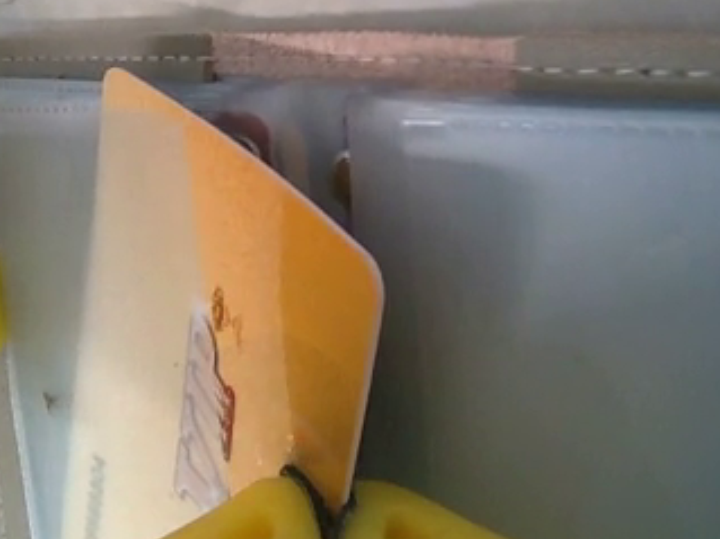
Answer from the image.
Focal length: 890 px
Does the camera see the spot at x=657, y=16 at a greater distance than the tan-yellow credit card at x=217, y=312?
no
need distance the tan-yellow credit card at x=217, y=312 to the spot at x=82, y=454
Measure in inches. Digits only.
1.8
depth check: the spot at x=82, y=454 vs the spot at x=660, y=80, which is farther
spot at x=82, y=454
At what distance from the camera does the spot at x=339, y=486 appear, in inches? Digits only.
3.6
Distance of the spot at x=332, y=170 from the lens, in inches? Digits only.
4.0
